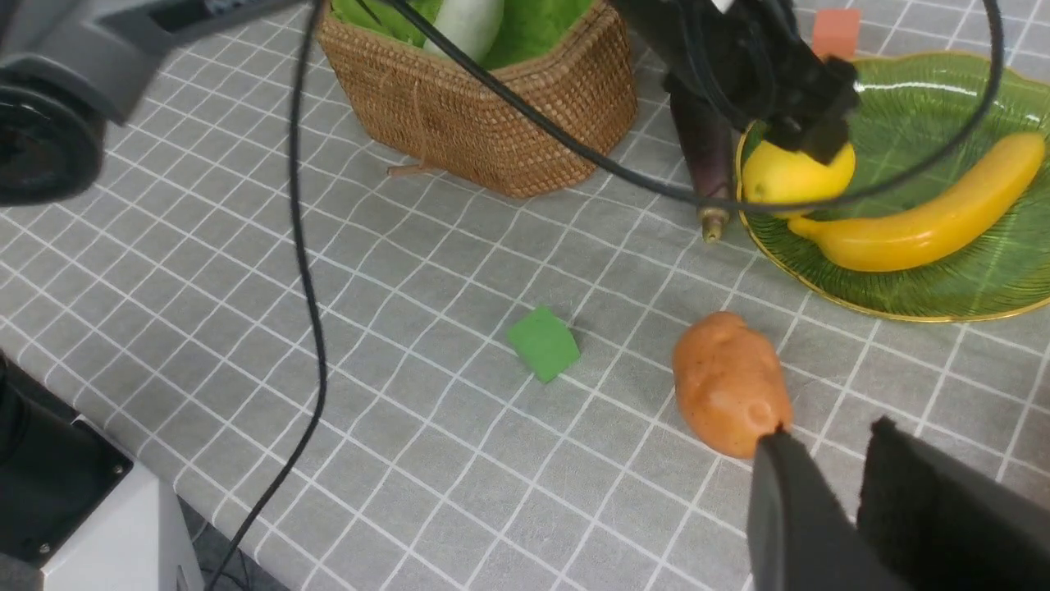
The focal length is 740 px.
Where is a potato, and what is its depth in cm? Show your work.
Location: (727, 380)
Endpoints: (682, 415), (778, 357)
Span in pixels = √((778 - 682)² + (415 - 357)²) = 112 px
Physical span ≈ 6.9 cm
Depth = focal length × physical span / span in pixels = 740 × 6.9 / 112 = 45.6 cm
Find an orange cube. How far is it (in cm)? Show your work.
Location: (834, 31)
Endpoints: (813, 30), (858, 35)
Span in pixels = √((858 - 813)² + (35 - 30)²) = 45 px
Physical span ≈ 3.6 cm
Depth = focal length × physical span / span in pixels = 740 × 3.6 / 45 = 59.2 cm
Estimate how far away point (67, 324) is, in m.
0.681
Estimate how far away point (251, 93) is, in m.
0.825
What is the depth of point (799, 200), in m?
0.514
